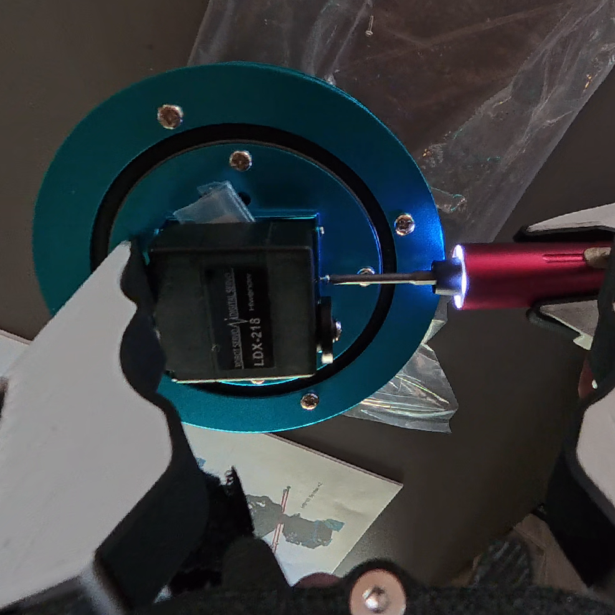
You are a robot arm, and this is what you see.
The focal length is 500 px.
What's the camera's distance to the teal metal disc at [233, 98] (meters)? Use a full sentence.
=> The teal metal disc at [233, 98] has a depth from the camera of 0.132 meters.
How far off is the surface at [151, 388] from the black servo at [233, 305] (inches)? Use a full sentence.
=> The vector from the black servo at [233, 305] to the surface at [151, 388] has a length of 1.3 inches.
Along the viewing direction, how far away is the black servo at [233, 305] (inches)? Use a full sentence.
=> Measured from the camera, the black servo at [233, 305] is 5.1 inches away.
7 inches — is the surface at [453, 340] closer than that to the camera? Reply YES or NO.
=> NO.
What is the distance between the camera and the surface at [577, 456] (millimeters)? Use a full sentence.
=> Relative to the camera, the surface at [577, 456] sits at a depth of 67 millimeters.
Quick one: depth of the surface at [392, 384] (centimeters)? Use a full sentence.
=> From the viewpoint of this photo, the surface at [392, 384] is 26.6 centimeters away.
